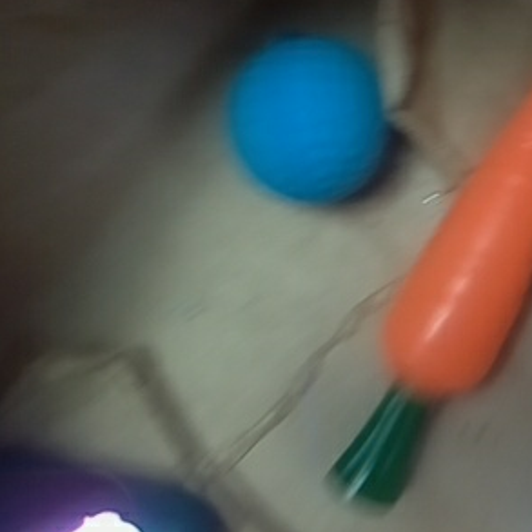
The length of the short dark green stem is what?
I'd say 1.2in.

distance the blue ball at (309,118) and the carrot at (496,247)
Best guess: 2.0in.

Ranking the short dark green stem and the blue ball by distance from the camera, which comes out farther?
the short dark green stem

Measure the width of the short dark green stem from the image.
Around 0.6in, I'd say.

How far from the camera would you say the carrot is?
About 5.5in.

